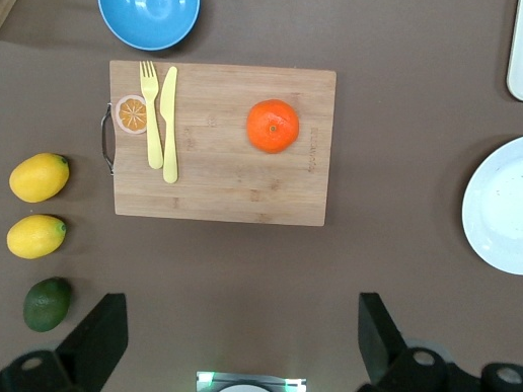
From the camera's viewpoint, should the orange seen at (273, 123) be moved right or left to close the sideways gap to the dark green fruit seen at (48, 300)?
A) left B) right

A) left

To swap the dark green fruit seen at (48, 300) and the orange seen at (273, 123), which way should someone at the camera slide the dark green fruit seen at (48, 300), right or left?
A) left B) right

B) right

